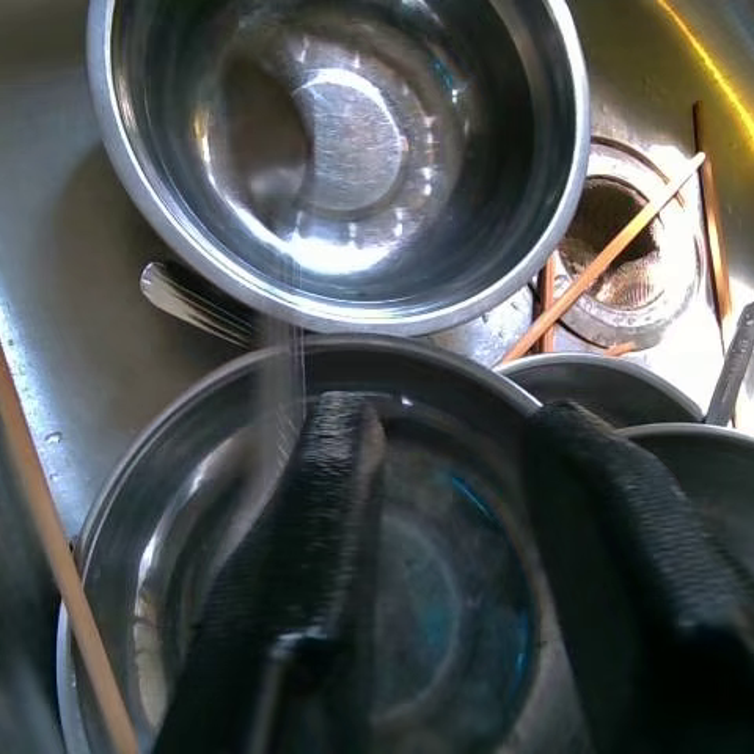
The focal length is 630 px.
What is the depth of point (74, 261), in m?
0.24
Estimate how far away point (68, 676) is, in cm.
17.3
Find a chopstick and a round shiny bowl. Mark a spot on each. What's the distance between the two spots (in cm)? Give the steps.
Chopstick: pixel (655, 204), depth: about 32.0 cm
Round shiny bowl: pixel (439, 168), depth: about 25.1 cm
Offset across the image: about 11.5 cm
Depth offset = 32.0 - 25.1 = 6.9 cm
Total distance = sqrt(offset across the image^2 + depth offset^2) = sqrt(11.5^2 + 6.9^2) = 13.4 cm
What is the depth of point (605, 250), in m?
0.31
